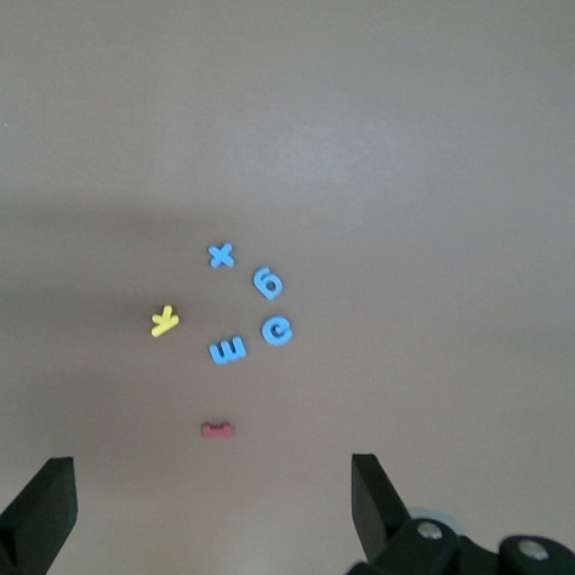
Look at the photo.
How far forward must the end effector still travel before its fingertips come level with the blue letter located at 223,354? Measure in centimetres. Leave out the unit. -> 36.0
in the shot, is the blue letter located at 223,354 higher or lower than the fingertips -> higher
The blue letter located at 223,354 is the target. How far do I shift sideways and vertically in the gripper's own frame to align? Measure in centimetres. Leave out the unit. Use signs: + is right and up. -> (-0.8, -5.1)
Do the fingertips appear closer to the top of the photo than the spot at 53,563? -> yes
